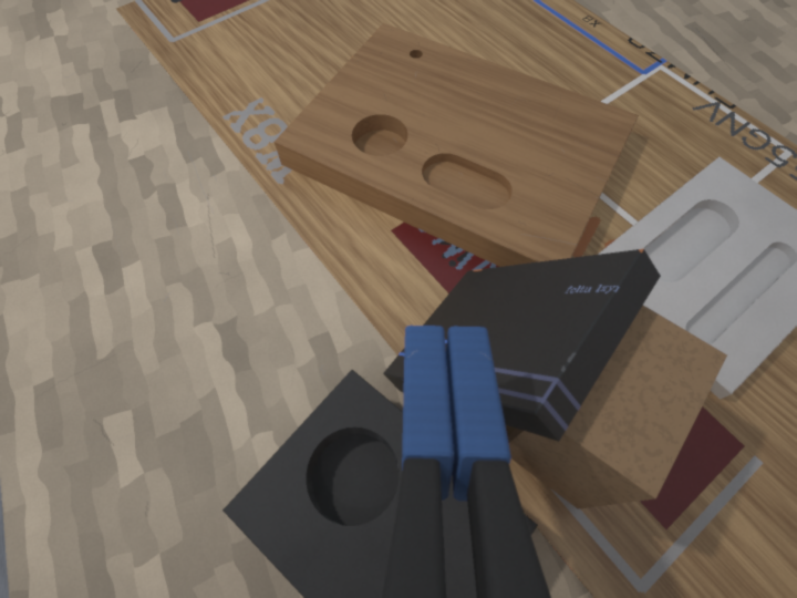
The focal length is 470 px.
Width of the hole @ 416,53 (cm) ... 0.8
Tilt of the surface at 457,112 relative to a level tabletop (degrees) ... 0
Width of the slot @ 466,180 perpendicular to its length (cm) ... 2.4
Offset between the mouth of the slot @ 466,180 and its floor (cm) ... 0.6
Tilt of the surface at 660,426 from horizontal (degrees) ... 0
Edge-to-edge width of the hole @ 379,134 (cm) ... 2.9
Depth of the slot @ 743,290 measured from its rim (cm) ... 0.5
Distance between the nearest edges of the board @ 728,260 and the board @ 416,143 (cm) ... 0.7
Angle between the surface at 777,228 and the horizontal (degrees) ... 0
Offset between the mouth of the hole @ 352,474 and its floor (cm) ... 1.3
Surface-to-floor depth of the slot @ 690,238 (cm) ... 0.7
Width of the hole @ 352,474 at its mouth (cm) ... 3.1
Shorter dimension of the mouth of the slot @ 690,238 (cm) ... 2.1
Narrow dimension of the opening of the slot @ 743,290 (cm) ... 1.3
